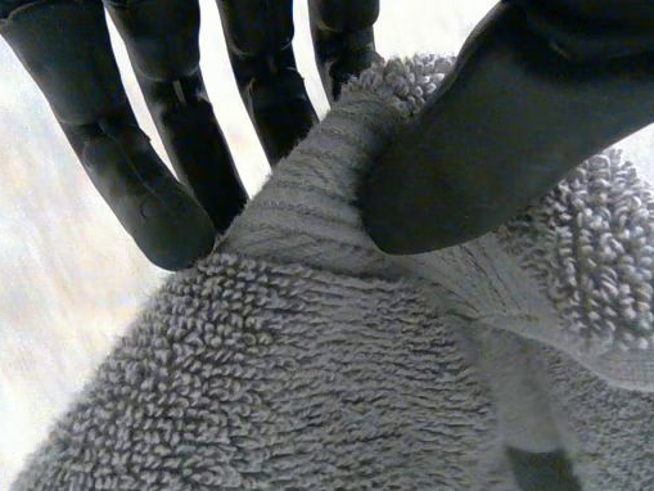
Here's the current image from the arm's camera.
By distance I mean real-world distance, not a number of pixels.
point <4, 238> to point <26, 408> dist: 0.174 meters.
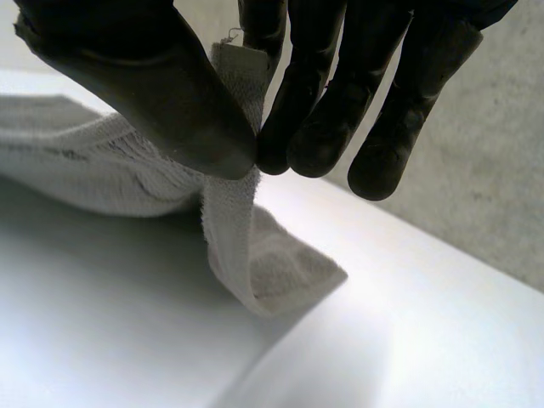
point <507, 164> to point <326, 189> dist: 0.320 meters.
